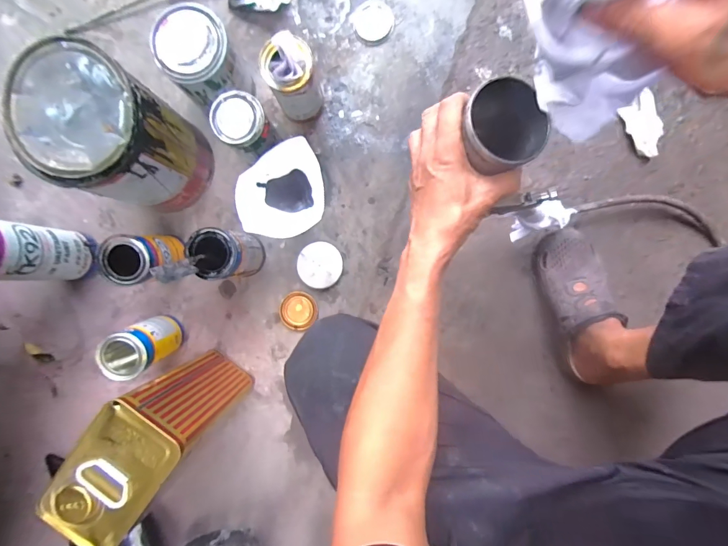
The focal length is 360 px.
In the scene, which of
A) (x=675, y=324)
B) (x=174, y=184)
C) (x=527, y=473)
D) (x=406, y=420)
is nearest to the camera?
(x=406, y=420)

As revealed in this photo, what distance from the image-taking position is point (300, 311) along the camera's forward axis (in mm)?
614

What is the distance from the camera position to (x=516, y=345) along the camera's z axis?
64.6cm

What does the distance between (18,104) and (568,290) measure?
2.586ft

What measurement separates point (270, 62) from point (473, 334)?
530mm

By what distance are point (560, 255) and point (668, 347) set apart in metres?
0.196

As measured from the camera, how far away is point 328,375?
383 millimetres

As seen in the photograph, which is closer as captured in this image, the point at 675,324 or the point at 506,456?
the point at 506,456

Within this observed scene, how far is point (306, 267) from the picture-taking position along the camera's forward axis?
0.608 meters

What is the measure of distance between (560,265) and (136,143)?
2.071 feet

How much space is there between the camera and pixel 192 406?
46.9 centimetres

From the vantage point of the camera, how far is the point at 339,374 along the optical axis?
386 millimetres

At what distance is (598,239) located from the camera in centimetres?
61.4

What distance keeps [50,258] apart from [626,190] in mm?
930

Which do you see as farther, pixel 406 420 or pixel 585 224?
pixel 585 224

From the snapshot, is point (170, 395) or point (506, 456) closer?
point (506, 456)

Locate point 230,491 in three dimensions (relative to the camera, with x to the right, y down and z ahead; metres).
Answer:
(-0.246, 0.403, 0.648)

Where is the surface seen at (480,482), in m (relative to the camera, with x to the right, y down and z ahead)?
(0.120, 0.217, 0.372)

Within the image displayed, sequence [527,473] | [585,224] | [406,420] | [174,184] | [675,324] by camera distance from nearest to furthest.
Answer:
[406,420] < [527,473] < [675,324] < [174,184] < [585,224]

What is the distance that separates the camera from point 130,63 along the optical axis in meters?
0.616

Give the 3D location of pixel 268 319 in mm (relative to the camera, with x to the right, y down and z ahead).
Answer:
(-168, 83, 624)

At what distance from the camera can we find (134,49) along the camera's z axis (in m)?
0.625

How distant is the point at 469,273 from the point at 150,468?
0.543 metres
